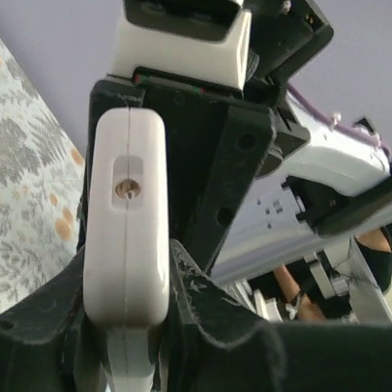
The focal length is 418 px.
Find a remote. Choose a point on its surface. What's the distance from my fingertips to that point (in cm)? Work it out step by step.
Where the fingertips would meet: at (136, 246), depth ≈ 14.9 cm
Remote: at (124, 220), depth ≈ 9.3 cm
Ahead = object depth - fingertip depth = 9.3 - 14.9 = -5.6 cm
Right of the fingertips ≈ -0.2 cm
Down from the fingertips ≈ -1.3 cm
Distance = √(ahead² + right² + down²) = √((-5.6)² + (-0.2)² + (-1.3)²) = 5.8 cm
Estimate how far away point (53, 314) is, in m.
0.081
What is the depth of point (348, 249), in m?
1.008
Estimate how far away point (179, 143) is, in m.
0.184
